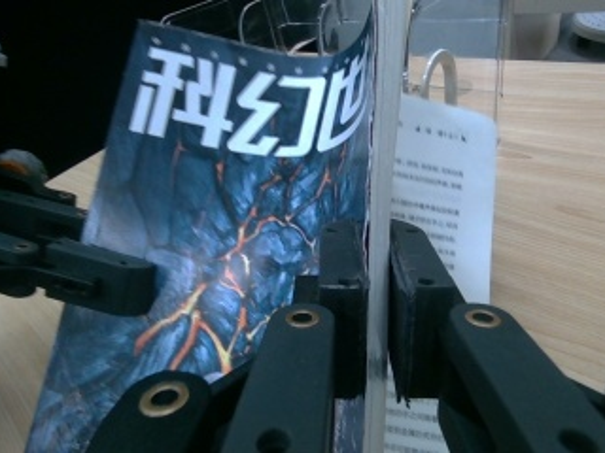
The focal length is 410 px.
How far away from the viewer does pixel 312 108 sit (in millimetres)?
183

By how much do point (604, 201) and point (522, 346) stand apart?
0.831 ft

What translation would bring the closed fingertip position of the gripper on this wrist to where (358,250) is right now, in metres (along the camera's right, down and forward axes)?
(-0.004, -0.003, -0.014)

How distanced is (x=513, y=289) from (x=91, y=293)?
0.688 feet

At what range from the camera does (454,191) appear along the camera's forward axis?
150mm

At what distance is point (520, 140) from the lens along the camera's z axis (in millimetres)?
327

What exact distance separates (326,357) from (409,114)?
0.118 meters

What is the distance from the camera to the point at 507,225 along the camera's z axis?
0.261m

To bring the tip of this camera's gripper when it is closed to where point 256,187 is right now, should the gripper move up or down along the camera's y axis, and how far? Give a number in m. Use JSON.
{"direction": "up", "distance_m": 0.026}

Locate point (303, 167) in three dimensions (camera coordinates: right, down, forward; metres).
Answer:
(0.001, -0.026, 0.179)

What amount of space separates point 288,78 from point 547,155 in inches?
8.95

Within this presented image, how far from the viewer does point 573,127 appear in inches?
12.66

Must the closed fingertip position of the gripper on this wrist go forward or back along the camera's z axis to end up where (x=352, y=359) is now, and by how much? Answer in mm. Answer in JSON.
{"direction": "back", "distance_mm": 31}

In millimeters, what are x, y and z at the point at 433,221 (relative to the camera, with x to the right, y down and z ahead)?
(47, -2, 143)

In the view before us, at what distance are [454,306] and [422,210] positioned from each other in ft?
0.233

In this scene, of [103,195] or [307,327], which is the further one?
[103,195]

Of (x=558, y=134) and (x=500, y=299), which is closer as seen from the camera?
(x=500, y=299)

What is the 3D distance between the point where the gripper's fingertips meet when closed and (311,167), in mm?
76

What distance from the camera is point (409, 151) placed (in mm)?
150

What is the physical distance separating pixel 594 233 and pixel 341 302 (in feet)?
0.765

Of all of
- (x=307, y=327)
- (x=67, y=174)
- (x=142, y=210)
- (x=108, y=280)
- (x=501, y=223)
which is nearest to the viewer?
(x=307, y=327)

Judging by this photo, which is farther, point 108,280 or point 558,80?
point 558,80

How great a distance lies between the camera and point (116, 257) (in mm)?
168

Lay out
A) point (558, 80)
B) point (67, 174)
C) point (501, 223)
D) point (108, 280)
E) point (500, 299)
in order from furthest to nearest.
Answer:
1. point (67, 174)
2. point (558, 80)
3. point (501, 223)
4. point (500, 299)
5. point (108, 280)

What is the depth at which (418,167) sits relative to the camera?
149 mm

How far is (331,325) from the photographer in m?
0.069

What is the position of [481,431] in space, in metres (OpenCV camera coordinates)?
(0.028, 0.033, 0.063)
